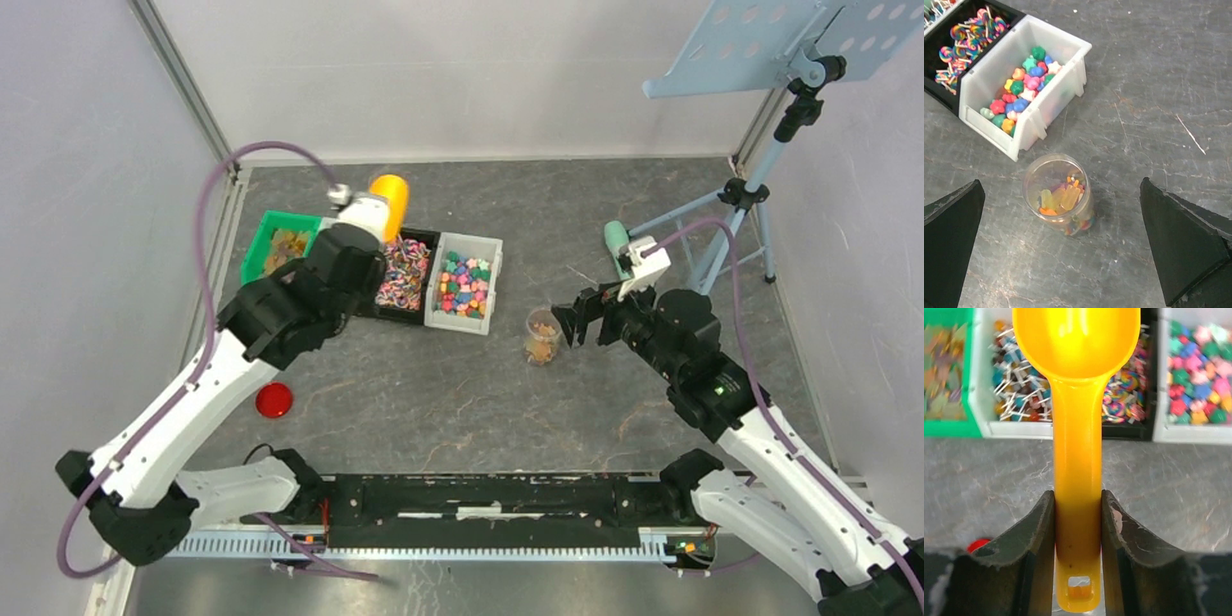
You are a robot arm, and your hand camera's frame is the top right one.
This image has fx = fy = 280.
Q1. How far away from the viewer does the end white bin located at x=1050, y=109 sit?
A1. 382 millimeters

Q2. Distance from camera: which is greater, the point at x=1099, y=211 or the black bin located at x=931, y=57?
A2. the black bin located at x=931, y=57

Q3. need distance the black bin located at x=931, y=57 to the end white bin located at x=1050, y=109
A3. 229 millimeters

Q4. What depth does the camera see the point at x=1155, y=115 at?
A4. 402 millimeters

